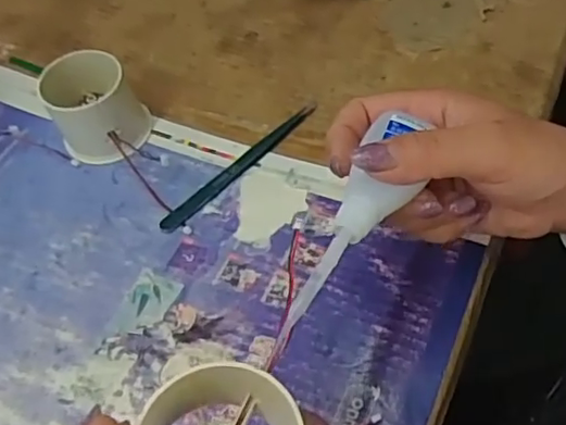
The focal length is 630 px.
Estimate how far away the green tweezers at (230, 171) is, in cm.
40.4
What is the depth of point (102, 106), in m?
0.372
